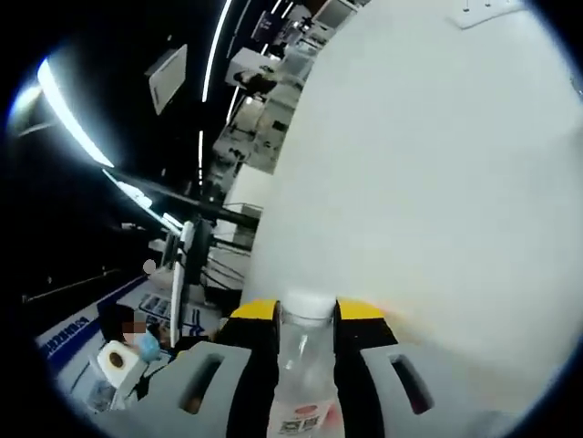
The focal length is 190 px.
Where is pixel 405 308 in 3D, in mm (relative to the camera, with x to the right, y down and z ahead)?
(57, 52, 85)

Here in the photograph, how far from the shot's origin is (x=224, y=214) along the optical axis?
0.501 m

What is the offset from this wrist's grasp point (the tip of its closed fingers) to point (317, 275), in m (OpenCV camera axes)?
(0.002, 0.001, 0.042)

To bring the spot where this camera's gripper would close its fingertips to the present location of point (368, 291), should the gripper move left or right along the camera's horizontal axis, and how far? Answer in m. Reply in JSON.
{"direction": "right", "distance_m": 0.032}

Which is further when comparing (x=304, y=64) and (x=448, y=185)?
(x=304, y=64)

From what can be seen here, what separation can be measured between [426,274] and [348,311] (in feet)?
0.153

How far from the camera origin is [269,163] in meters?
4.396

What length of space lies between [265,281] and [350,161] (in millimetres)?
211

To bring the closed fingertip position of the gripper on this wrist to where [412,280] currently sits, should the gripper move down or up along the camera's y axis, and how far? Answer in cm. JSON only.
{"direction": "up", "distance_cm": 1.8}

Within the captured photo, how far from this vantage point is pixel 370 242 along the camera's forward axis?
128 mm

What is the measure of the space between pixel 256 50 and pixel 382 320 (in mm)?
5982

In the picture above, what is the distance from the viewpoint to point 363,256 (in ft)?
0.426

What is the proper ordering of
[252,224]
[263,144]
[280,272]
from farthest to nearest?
[263,144], [252,224], [280,272]

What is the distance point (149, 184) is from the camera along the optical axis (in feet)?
1.357

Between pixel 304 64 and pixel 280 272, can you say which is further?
pixel 304 64

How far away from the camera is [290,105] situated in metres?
2.970

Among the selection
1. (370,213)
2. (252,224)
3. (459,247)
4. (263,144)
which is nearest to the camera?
(459,247)

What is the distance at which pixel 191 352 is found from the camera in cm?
4.7

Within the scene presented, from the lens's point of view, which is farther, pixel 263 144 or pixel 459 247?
pixel 263 144

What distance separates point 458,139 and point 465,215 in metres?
0.048

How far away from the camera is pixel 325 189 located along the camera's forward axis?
21.0cm

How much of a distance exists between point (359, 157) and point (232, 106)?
5.581 meters

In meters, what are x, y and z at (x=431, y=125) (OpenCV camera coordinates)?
(0.090, -0.061, 0.102)

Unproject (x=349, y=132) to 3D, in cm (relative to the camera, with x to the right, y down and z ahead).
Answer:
(5.3, -9.1, 20.0)

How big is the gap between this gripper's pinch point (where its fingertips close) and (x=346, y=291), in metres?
0.022

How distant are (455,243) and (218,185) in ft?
17.114

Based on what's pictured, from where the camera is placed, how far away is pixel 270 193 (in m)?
0.425
